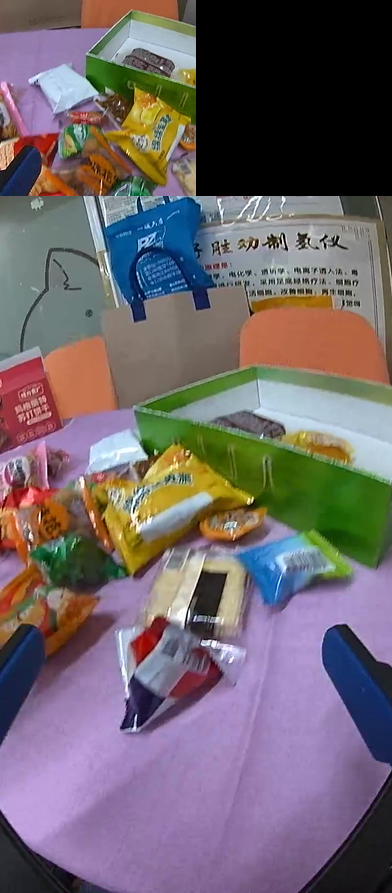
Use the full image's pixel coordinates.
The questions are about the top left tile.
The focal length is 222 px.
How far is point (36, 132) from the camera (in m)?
0.265
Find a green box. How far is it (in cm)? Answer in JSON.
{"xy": [188, 99], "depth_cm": 28.7}
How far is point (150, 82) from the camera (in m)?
0.290
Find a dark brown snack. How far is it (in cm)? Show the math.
Pixel: (148, 59)
Opposite edges: (127, 55), (174, 69)
Span in the image = √((174 - 127)² + (69 - 55)²) = 49 px
Physical span ≈ 8.2 cm
Distance from the camera = focal length · physical span / span in the image = 222 · 8.2 / 49 = 37.2 cm
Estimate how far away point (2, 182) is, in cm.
7.2
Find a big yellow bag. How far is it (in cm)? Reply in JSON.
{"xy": [151, 125], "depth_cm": 25.1}
